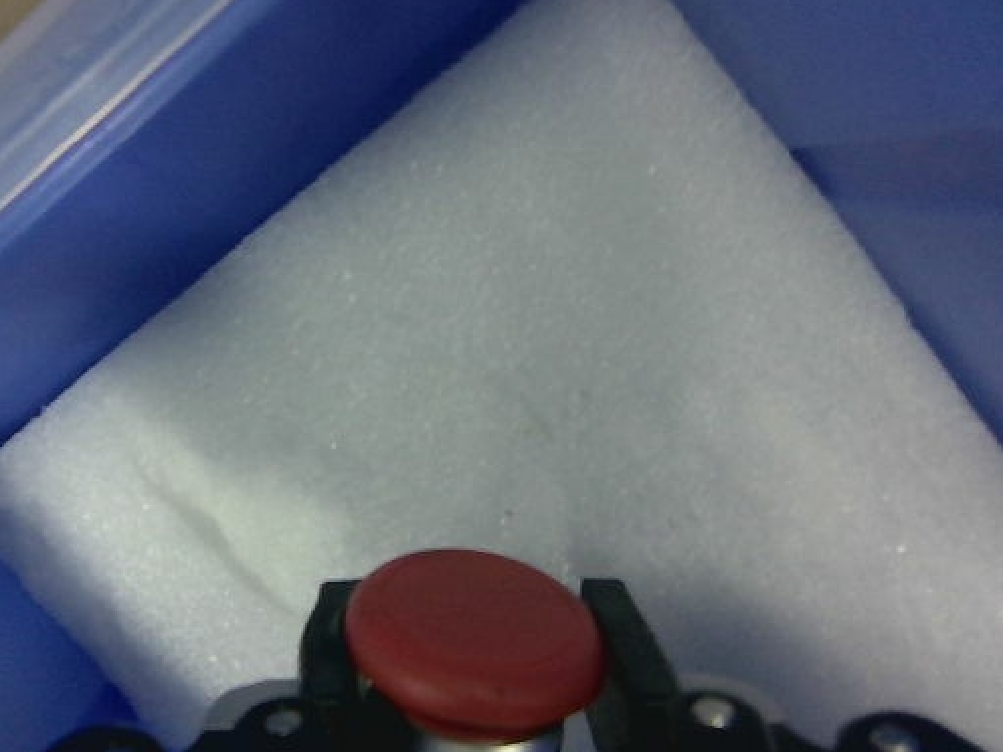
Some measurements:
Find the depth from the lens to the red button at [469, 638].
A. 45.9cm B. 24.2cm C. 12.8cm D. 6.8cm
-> C
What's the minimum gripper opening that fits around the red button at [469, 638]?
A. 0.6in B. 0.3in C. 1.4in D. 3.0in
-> C
